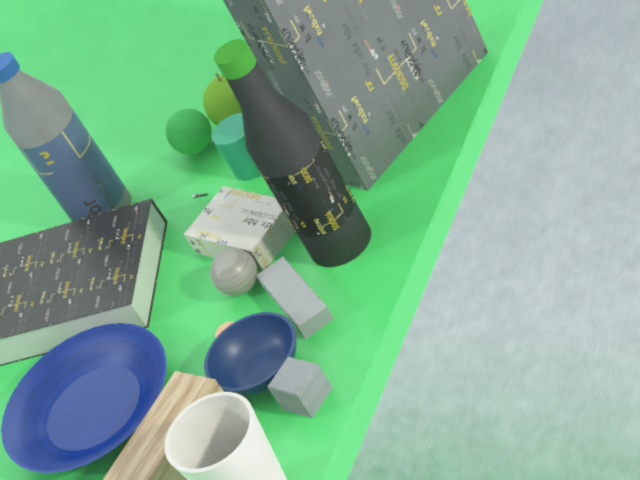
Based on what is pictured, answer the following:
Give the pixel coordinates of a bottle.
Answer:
(294, 163)

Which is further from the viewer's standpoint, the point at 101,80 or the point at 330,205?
the point at 101,80

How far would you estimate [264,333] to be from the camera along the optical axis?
4.381 feet

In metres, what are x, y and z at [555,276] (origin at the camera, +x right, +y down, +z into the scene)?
(0.327, 0.051, 2.146)

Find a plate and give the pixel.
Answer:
(83,397)

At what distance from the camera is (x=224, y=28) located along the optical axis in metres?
1.732

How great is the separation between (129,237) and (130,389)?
171 mm

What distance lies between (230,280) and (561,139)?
1077 millimetres

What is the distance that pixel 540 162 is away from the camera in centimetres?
232.2

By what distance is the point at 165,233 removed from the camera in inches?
59.58

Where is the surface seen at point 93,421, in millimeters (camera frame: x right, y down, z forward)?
(-199, 160, 1360)

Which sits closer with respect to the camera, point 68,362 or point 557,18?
point 68,362

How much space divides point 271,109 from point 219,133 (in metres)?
0.236

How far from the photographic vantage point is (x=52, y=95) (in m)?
1.480

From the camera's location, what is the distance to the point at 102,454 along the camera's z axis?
4.260 feet

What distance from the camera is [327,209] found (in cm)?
133.4

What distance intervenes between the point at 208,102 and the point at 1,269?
26.4 centimetres

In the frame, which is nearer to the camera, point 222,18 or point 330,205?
point 330,205

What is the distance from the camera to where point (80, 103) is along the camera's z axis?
174.7cm
